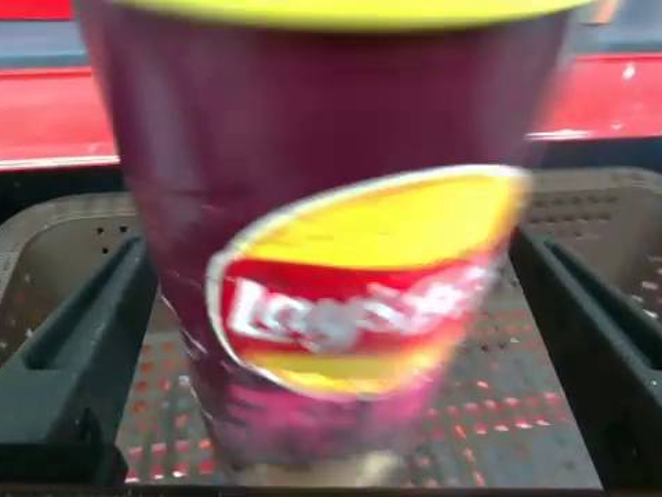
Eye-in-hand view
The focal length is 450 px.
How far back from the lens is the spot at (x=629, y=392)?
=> 7.7cm.
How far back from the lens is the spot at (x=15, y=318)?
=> 17.9cm.
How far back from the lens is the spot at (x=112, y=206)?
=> 21.3cm.
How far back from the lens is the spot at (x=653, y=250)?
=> 25.9cm.
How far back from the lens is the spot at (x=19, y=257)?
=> 18.9cm.
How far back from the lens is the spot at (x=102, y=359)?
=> 7.9cm.
